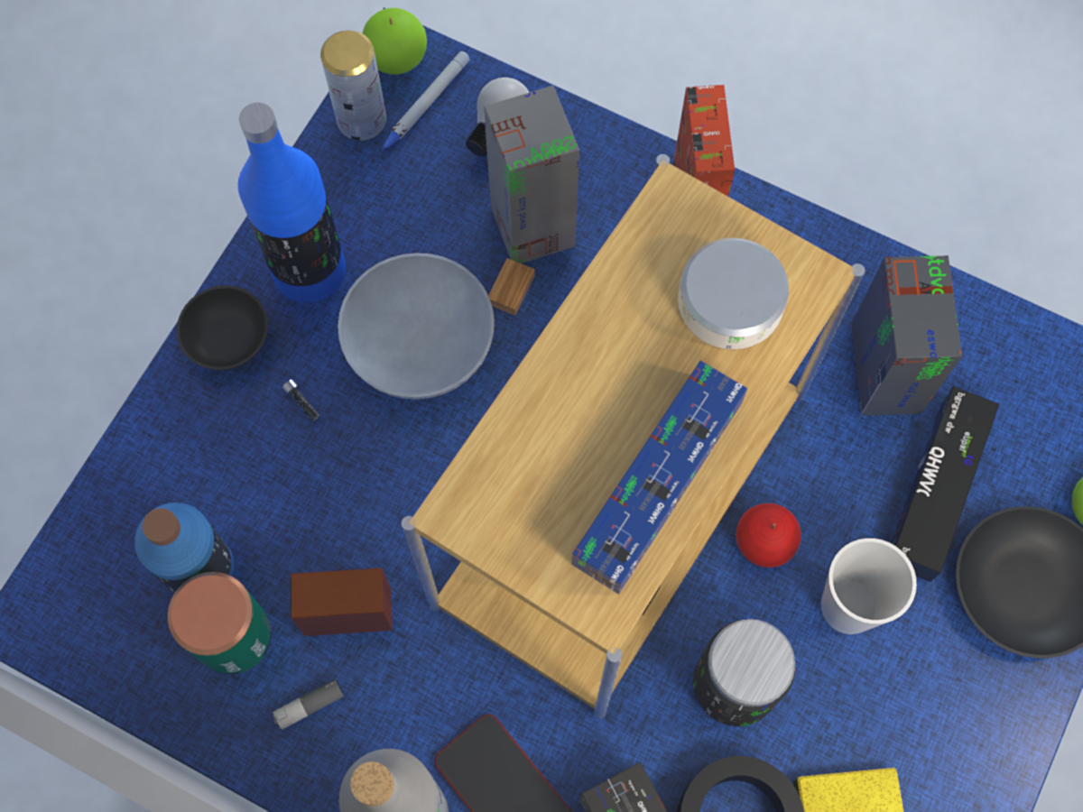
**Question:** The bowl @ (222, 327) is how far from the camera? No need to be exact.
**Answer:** 1.5 m.

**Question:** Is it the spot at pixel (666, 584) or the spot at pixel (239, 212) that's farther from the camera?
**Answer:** The spot at pixel (239, 212).

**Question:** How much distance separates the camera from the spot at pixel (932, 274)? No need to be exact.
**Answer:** 1.4 m.

